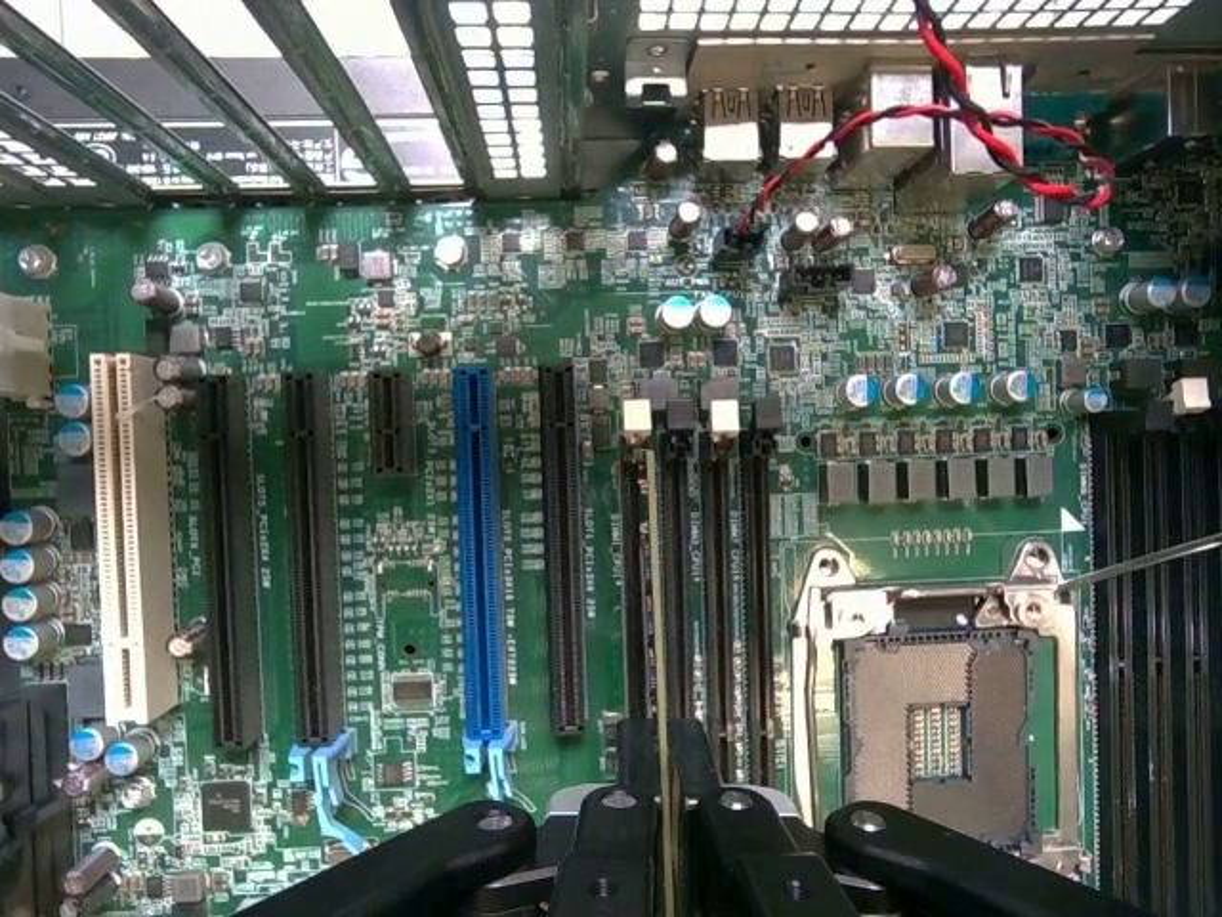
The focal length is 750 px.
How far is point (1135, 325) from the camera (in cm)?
19.7
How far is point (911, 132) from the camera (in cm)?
16.5
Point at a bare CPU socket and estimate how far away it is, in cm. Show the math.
Position in the image: (940, 717)
Endpoints: (798, 701), (1076, 696)
Span in the image = sqrt((1076 - 798)^2 + (701 - 696)^2) = 278 px
True span: about 7.5 cm
Depth = focal length * true span / span in the image = 750 * 7.5 / 278 = 20.2 cm
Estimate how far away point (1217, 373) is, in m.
0.192
